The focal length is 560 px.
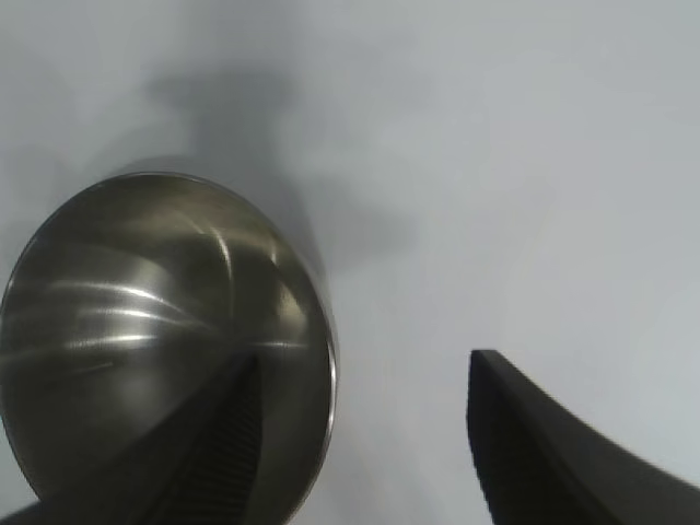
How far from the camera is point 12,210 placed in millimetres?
417

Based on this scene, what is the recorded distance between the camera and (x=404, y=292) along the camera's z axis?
34.8 cm

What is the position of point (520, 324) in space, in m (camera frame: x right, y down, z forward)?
(0.098, 0.044, 0.332)

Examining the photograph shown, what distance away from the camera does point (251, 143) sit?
38.0cm

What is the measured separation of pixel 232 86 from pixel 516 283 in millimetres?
229

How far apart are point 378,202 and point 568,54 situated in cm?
14.4

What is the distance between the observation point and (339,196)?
36.3cm

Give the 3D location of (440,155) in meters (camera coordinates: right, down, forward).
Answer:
(0.054, -0.058, 0.351)

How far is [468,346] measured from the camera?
13.27 inches

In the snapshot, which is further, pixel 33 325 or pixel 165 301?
pixel 165 301

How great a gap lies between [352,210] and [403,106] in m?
0.07

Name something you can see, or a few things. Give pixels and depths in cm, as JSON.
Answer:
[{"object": "bowl", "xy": [154, 340], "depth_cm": 37.4}]

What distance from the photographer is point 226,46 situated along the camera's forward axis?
15.37 inches

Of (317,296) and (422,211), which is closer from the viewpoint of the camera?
(317,296)

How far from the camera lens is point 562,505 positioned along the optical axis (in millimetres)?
72

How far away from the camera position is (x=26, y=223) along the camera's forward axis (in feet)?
1.35

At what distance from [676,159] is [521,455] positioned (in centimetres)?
29.2
